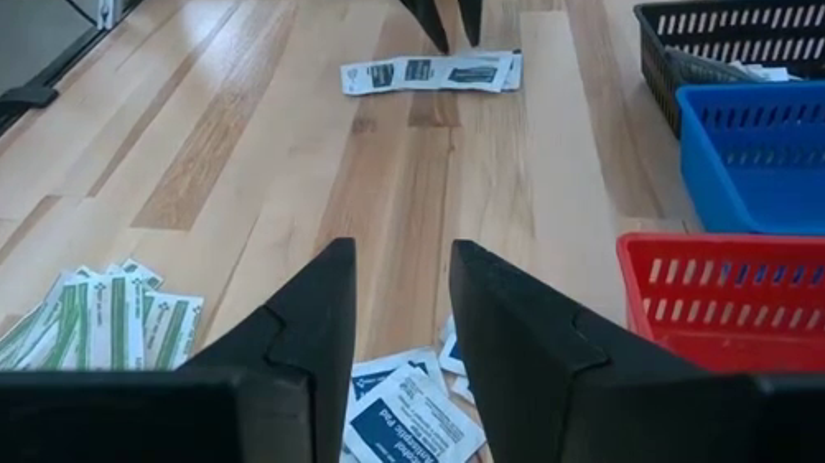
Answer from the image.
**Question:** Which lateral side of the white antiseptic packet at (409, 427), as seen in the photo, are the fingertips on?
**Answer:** left

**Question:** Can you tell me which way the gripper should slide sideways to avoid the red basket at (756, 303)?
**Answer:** left

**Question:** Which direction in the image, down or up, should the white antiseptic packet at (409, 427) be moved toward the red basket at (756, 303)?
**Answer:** up

